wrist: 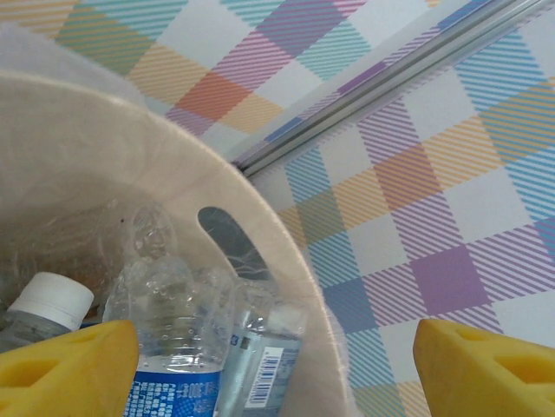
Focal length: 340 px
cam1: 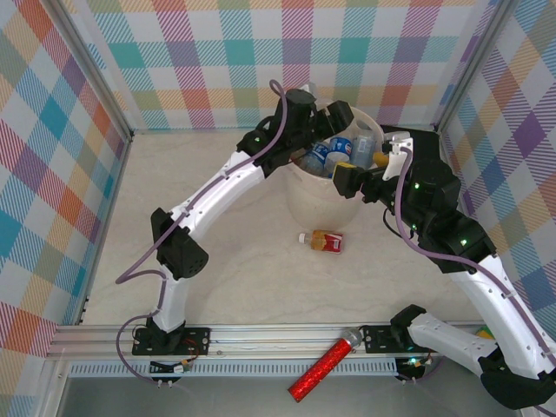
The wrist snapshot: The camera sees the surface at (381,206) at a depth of 58.9 centimeters.
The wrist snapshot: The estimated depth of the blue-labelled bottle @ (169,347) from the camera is 13.6 centimeters.
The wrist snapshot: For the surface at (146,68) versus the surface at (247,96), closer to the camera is the surface at (146,68).
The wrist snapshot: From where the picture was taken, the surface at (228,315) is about 16.2 centimeters away.
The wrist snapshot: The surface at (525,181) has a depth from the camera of 46.7 centimeters.
